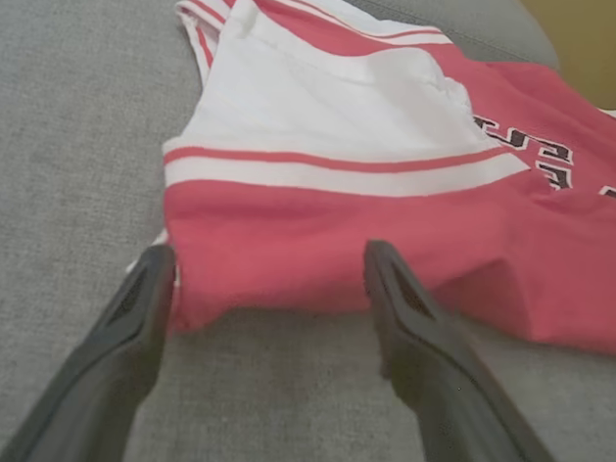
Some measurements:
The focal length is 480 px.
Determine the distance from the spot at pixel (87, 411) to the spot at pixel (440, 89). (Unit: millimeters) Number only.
196
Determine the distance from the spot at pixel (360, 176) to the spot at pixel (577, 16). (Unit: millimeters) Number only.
674
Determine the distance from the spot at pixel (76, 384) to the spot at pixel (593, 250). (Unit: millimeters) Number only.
203
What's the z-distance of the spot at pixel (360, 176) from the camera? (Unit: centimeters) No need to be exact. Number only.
16
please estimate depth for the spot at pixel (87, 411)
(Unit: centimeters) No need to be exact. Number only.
7
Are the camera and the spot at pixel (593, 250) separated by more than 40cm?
no
